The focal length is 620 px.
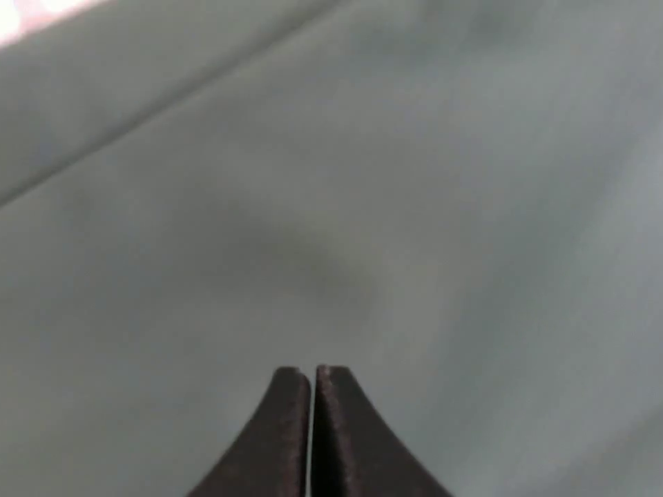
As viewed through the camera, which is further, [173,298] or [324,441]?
[173,298]

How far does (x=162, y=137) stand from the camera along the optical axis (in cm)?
16.7

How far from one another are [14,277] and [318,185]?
85 mm

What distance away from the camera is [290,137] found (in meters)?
0.169

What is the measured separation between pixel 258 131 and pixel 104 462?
9.9cm

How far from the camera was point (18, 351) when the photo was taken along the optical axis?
16.4cm

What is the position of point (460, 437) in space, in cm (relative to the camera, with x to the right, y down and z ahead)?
(3.2, 4.7, 15.7)

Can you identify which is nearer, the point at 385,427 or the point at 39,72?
the point at 385,427

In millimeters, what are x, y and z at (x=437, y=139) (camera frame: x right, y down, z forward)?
(28, -29, 169)

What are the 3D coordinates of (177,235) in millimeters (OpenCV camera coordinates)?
(-41, -4, 165)

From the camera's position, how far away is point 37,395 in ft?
0.540

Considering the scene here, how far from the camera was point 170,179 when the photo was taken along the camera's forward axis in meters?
0.166

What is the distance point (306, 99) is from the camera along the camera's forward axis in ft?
0.560

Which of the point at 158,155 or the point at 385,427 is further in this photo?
the point at 158,155

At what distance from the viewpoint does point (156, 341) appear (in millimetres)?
165

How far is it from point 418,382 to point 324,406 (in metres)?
0.068

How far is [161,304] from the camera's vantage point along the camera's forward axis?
16.5cm

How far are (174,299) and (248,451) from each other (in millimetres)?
88

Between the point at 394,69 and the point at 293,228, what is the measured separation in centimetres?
5.2

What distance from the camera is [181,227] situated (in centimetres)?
16.5
